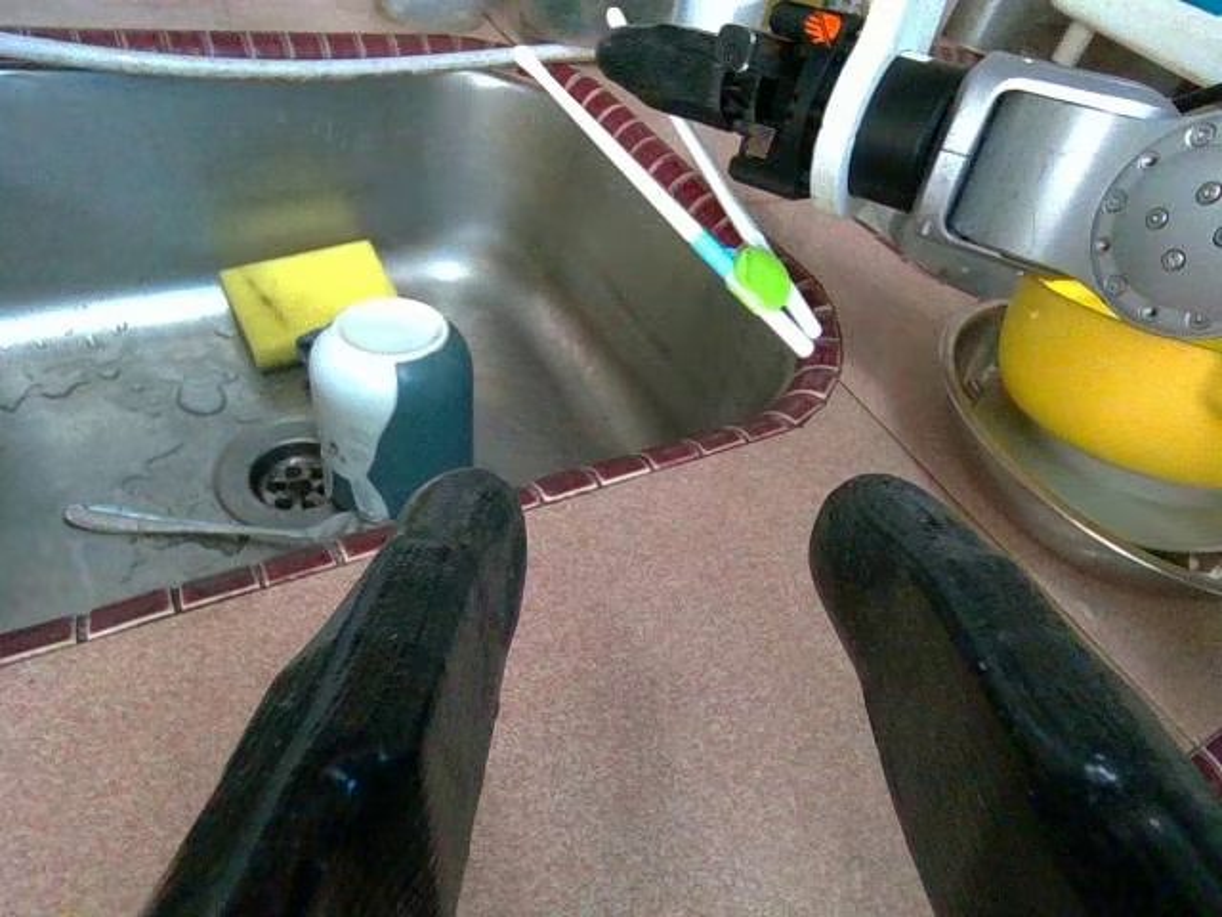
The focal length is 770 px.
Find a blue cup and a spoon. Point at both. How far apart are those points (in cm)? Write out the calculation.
Blue cup: pixel (394, 407), depth ≈ 35.7 cm
Spoon: pixel (191, 526), depth ≈ 37.1 cm
Gap in the image plane ≈ 11.8 cm
Depth gap = 37.1 - 35.7 = 1.4 cm
Total distance = √(gap in the image plane² + depth gap²) = √(11.8² + 1.4²) = 11.9 cm
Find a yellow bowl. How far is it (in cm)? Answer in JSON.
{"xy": [1117, 392], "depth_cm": 23.1}
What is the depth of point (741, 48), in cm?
26.3
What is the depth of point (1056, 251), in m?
0.227
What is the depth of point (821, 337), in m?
0.319
